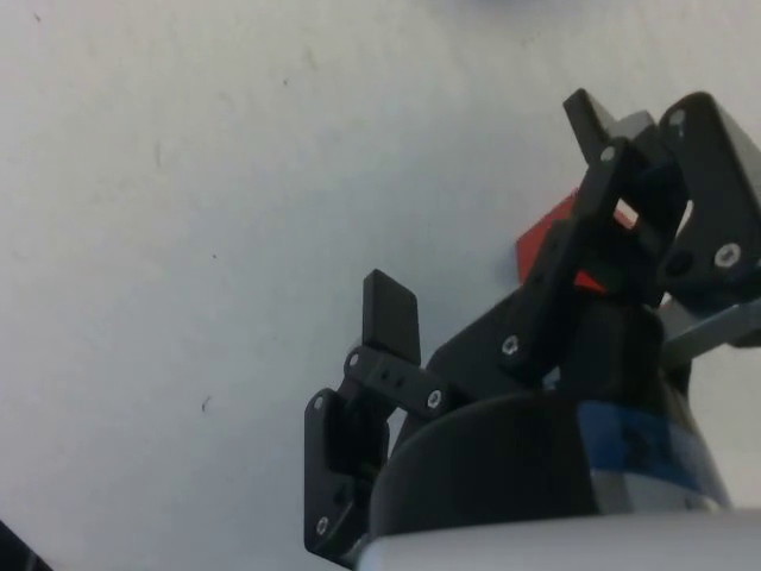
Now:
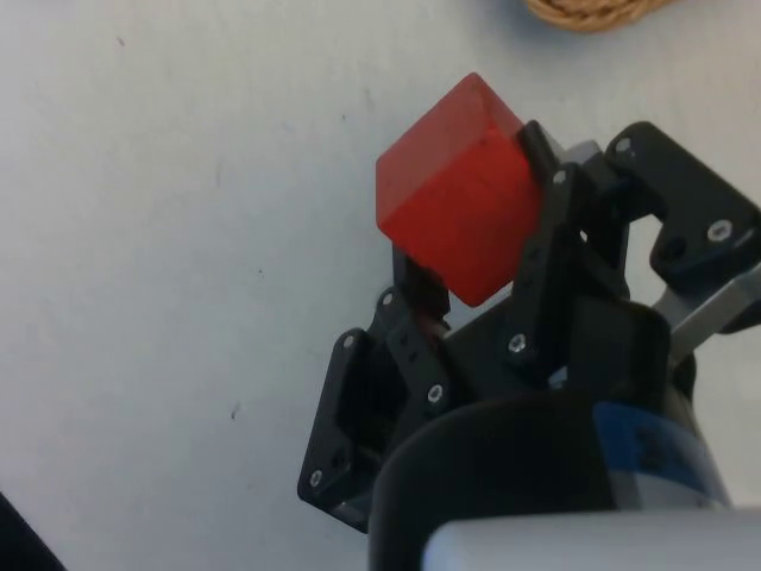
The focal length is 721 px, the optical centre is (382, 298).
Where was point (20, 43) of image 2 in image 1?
out of view
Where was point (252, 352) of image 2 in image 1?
[218, 342]
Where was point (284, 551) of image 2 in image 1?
[275, 542]
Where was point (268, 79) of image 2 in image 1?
[198, 44]
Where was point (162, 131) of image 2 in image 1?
[92, 110]
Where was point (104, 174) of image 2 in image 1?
[36, 161]
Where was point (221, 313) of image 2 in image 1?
[180, 303]
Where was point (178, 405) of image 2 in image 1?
[148, 400]
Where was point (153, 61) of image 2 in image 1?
[73, 33]
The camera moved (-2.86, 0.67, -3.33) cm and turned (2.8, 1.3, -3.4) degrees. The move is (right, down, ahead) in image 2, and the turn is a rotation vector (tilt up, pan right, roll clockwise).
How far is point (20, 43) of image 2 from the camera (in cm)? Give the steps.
Match in image 1: out of view, so can't triangulate
Depth ~ 39.3 cm
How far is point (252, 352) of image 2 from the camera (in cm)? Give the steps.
Match in image 1: (218, 342)
Lens distortion: small
Without the rotation = (218, 342) rotated by (-2.8, -1.3, 3.4) degrees = (197, 367)
Parallax in x = 197 - 252 = -55 px
Pixels from centre = 197 - 382 = -185 px
Depth = (focal length * move right - pixels from centre * move ahead) / parallax = (721 * (-2.86) - (-185) * (-3.33)) / (-55) = (-2062.06 - 616.05) / (-55) = -2678.11 / (-55) = 48.7 cm
